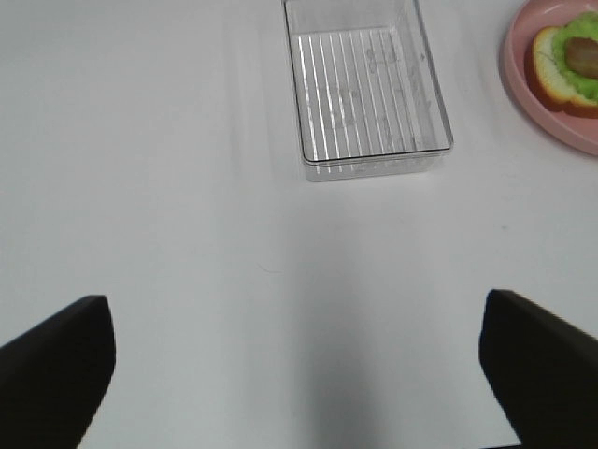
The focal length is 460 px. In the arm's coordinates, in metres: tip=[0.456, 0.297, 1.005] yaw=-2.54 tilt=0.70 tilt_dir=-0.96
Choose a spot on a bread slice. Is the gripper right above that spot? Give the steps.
Bread slice: pixel (559, 93)
Spot straight below the gripper: (289, 353)
Gap right in the picture ≈ 0.252 m
Gap up in the picture ≈ 0.240 m
Picture right, in the arm's axes = (cos(yaw), sin(yaw)) = (cos(-2.54), sin(-2.54)) = (-0.824, -0.566)
Picture up, in the arm's axes = (-sin(yaw), cos(yaw)) = (0.566, -0.824)
Move = gap right × picture right + gap up × picture up = 0.252 × (-0.824, -0.566) + 0.240 × (0.566, -0.824) = (-0.072, -0.340) m
Goal = tip + move = (0.456, 0.297) + (-0.072, -0.340) = (0.384, -0.043) m
Distance to move = √((-0.072)² + (-0.340)²) = 0.348 m
Lined up (within 0.02 m)? 0.348 ≥ 0.02, so no
